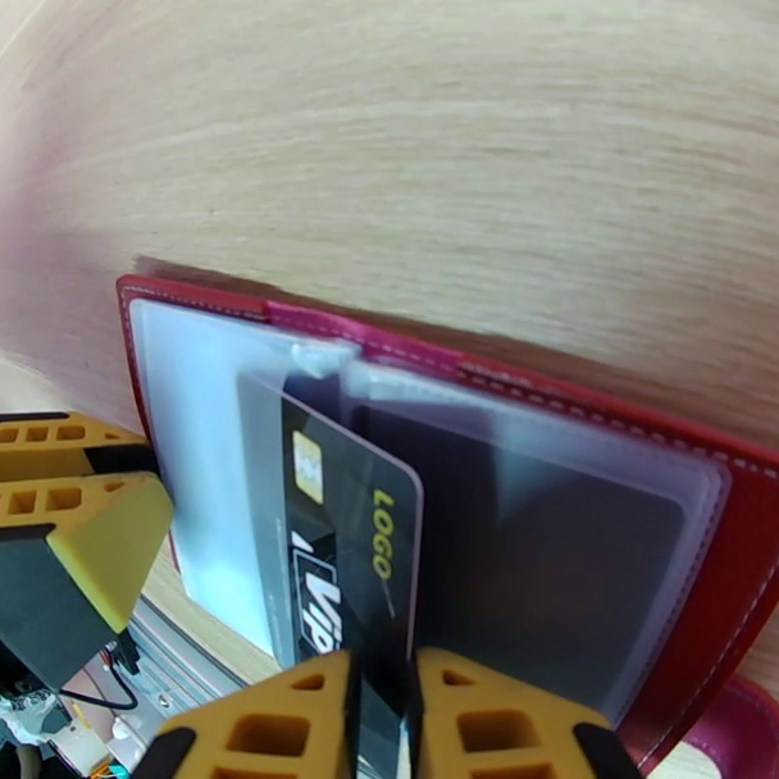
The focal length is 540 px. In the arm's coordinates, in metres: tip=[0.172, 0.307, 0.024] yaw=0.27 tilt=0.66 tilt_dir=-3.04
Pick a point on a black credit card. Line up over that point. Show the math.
Black credit card: at (352, 552)
Spot straight below the gripper: (390, 669)
Offset right in the image ≈ -0.011 m
Offset up in the image ≈ 0.021 m
Image right, in the arm's axes = (cos(yaw), sin(yaw)) = (cos(0.27), sin(0.27)) = (0.964, 0.267)
Image up, in the arm's axes = (-sin(yaw), cos(yaw)) = (-0.267, 0.964)
Move = offset right · image right + offset up · image up = -0.011 · (0.964, 0.267) + 0.021 · (-0.267, 0.964) = (-0.016, 0.017) m
Target = tip + move = (0.172, 0.307) + (-0.016, 0.017) = (0.156, 0.324) m
Distance to move = √((-0.016)² + 0.017²) = 0.023 m
Lined up before the move (within 0.02 m)? 0.023 ≥ 0.02, so no
